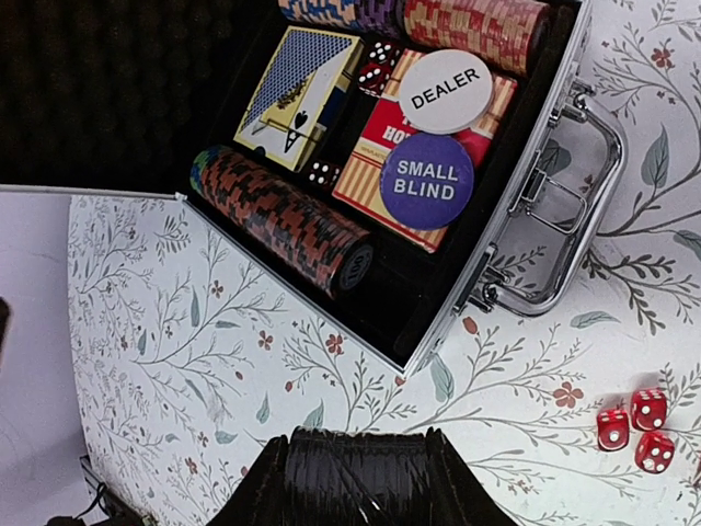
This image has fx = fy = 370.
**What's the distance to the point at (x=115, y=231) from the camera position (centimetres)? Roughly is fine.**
39 centimetres

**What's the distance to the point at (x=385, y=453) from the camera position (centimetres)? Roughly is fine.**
8 centimetres

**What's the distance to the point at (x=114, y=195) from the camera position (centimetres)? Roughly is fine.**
20 centimetres

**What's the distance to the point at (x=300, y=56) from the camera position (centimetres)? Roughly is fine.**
21 centimetres

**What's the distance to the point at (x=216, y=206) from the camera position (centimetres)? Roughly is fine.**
23 centimetres

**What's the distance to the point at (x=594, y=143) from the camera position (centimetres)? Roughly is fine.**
15 centimetres

